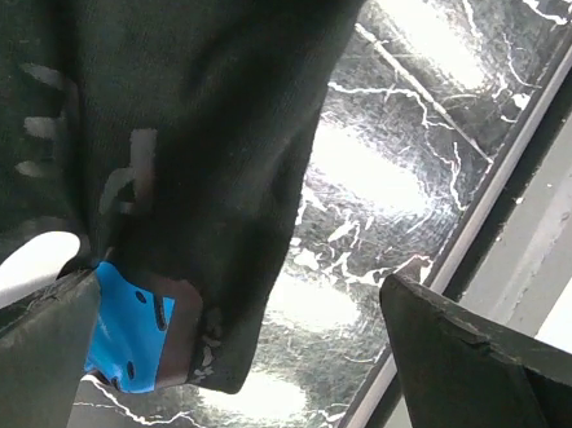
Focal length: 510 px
- Compute the distance along the gripper's forward axis from the finger tips to the black t-shirt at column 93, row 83.
- 3.5 centimetres
- The black t-shirt sideways from the fingers: how far?
- 3.9 centimetres to the left
